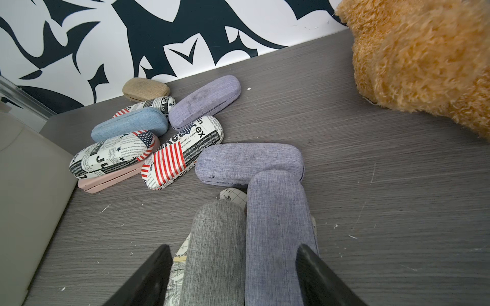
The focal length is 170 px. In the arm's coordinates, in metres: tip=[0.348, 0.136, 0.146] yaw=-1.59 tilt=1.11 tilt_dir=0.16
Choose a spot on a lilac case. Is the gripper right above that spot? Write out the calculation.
Lilac case: pixel (276, 238)
Spot straight below the gripper: (260, 262)
Gap right in the image: about 0.015 m
Gap up in the image: about 0.016 m
Image right, in the arm's axes = (cos(yaw), sin(yaw)) = (cos(-1.59), sin(-1.59)) = (-0.019, -1.000)
Image up, in the arm's axes = (-sin(yaw), cos(yaw)) = (1.000, -0.019)
Move = gap right * image right + gap up * image up = 0.015 * (-0.019, -1.000) + 0.016 * (1.000, -0.019) = (0.016, -0.015) m
New position = tip + move = (0.348, 0.136) + (0.016, -0.015) = (0.364, 0.121) m
Distance to move = sqrt(0.016^2 + (-0.015)^2) = 0.022 m
Lined up (within 0.02 m)? 0.022 >= 0.02, so no
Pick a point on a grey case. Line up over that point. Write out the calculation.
Grey case: pixel (215, 254)
Spot straight below the gripper: (260, 262)
Gap right in the image: about -0.042 m
Gap up in the image: about 0.006 m
Image right, in the arm's axes = (cos(yaw), sin(yaw)) = (cos(-1.59), sin(-1.59)) = (-0.019, -1.000)
Image up, in the arm's axes = (-sin(yaw), cos(yaw)) = (1.000, -0.019)
Move = gap right * image right + gap up * image up = -0.042 * (-0.019, -1.000) + 0.006 * (1.000, -0.019) = (0.007, 0.042) m
New position = tip + move = (0.348, 0.136) + (0.007, 0.042) = (0.355, 0.178) m
Distance to move = sqrt(0.007^2 + 0.042^2) = 0.043 m
Lined up before the move (within 0.02 m)? 0.043 >= 0.02, so no
